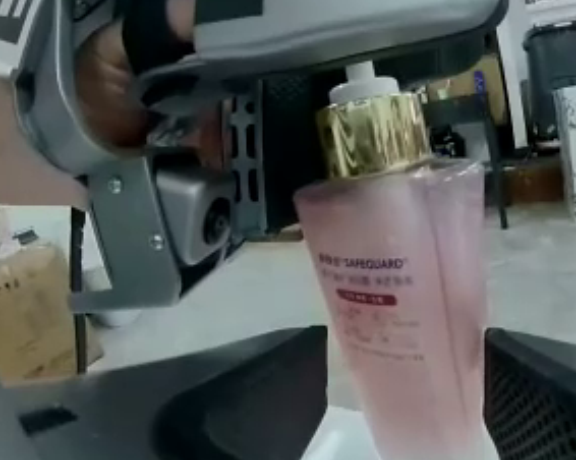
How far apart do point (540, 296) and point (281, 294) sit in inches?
54.61

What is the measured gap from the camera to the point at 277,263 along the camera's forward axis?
2369 mm

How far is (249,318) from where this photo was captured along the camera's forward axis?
1758 mm

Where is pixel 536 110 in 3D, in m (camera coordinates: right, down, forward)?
(1.822, -0.892, 1.681)

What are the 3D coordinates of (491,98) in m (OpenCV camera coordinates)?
(1.414, -0.949, 1.736)

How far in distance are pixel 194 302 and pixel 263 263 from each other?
568 millimetres

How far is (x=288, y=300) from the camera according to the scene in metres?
1.799

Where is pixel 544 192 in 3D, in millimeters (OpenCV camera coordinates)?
(1775, -224, 1644)

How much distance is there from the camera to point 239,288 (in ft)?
7.138

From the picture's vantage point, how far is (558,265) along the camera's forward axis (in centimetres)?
104.6

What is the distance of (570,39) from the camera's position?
4.230ft

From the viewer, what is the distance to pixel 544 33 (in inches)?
55.23

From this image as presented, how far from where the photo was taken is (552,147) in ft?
5.423

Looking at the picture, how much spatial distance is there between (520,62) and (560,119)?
2.814 ft

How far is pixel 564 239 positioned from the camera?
3.880 ft
